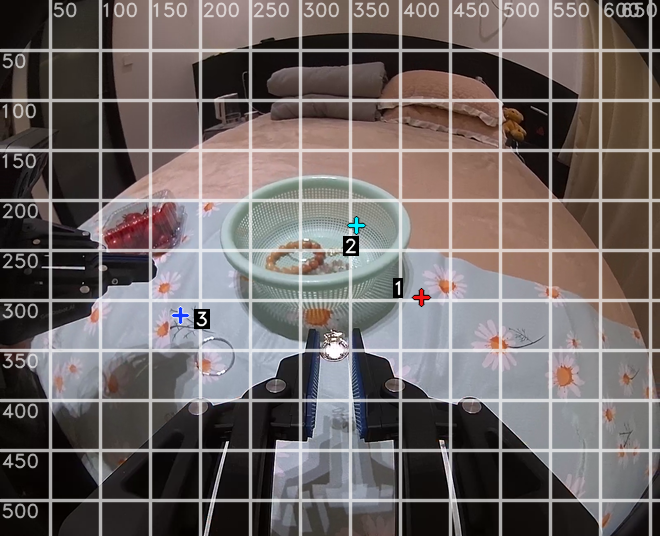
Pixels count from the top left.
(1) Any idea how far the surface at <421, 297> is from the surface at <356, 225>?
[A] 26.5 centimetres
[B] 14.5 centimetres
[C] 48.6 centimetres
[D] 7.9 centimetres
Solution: [B]
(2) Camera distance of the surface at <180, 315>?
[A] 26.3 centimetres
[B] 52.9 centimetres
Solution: [A]
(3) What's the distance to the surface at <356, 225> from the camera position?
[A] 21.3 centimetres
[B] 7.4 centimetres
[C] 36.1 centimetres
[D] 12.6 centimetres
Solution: [C]
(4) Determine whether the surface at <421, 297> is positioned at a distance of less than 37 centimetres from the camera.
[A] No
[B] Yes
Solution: [B]
